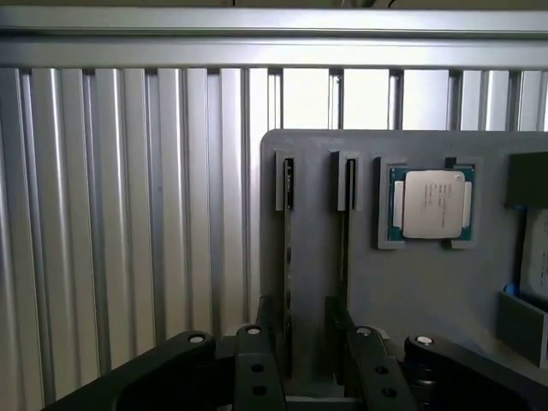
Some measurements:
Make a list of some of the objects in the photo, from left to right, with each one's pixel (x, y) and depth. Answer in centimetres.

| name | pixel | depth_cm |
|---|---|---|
| gray plastic tray | [428, 288] | 22.7 |
| silver CPU processor | [430, 204] | 20.8 |

